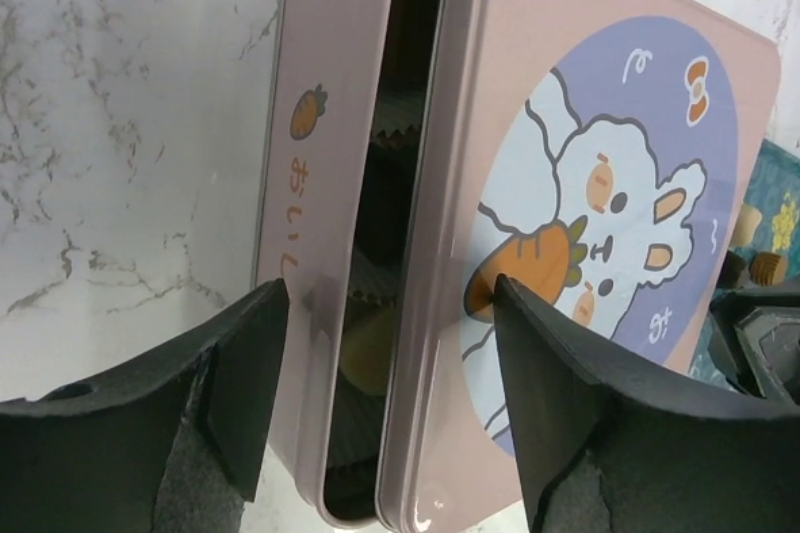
Prompt: Gripper shoves the lid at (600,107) sideways, camera view: which way does it go, right or left?
Response: right

Prompt: Between the lid and the image centre, which has the smaller pixel x-coordinate, the centre or the object?
Response: the centre

